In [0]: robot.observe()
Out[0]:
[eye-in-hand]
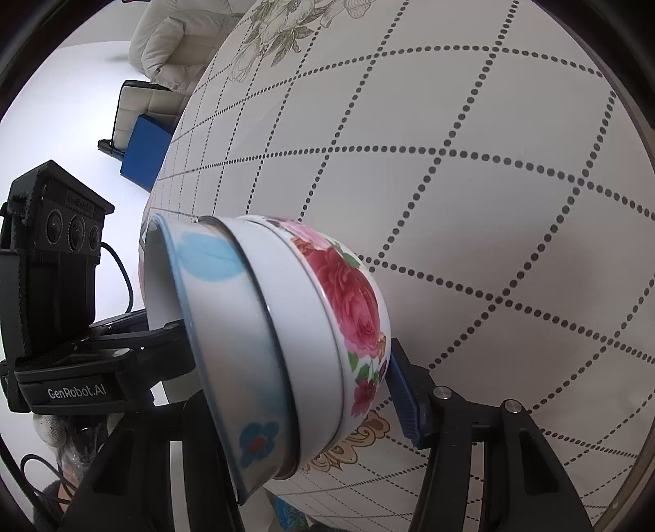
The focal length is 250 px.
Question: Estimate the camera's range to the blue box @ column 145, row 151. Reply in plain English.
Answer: The depth is 75.3 centimetres.

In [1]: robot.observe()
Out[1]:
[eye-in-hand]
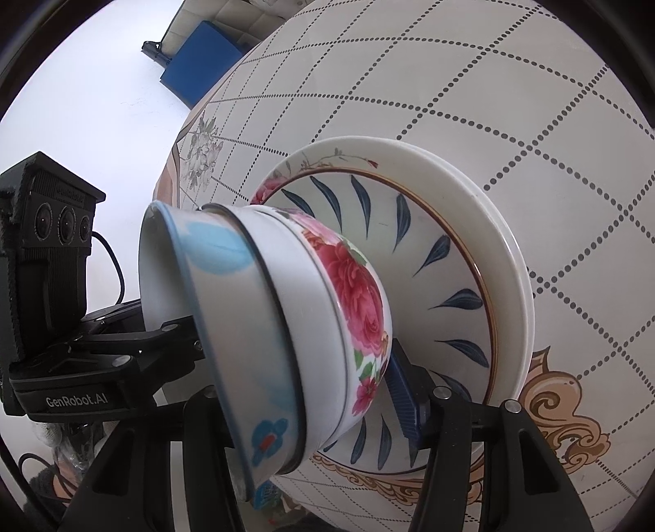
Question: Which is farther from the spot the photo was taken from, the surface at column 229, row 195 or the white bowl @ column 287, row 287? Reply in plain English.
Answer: I'd go with the surface at column 229, row 195.

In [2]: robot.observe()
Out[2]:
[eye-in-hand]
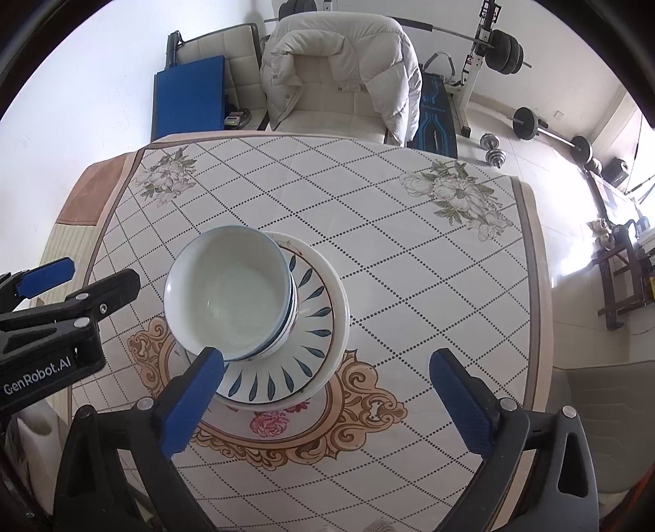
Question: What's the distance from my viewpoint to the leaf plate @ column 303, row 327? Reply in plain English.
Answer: Somewhere near 27.5 centimetres.

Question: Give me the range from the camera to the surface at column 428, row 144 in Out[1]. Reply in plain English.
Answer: Close to 11.9 centimetres.

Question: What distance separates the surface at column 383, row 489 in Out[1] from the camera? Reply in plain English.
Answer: It's about 17.2 centimetres away.

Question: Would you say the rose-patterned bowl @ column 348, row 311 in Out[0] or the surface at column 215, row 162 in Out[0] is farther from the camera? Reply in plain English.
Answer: Probably the surface at column 215, row 162 in Out[0].

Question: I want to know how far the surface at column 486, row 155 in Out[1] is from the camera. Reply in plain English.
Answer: That's 9.8 centimetres.

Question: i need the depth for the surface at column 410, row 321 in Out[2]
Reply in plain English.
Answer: The camera is 29.3 centimetres from the surface at column 410, row 321 in Out[2].

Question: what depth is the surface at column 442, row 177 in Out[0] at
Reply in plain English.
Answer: The depth is 9.4 centimetres.

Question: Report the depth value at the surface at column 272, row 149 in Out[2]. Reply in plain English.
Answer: Depth: 39.4 centimetres.

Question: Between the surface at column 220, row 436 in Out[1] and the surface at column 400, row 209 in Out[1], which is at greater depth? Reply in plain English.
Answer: The surface at column 400, row 209 in Out[1] lies farther out.

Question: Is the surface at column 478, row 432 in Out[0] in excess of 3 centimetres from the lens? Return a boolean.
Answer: True

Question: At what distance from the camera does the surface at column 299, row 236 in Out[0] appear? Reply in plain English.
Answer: I'd estimate 7.9 centimetres.

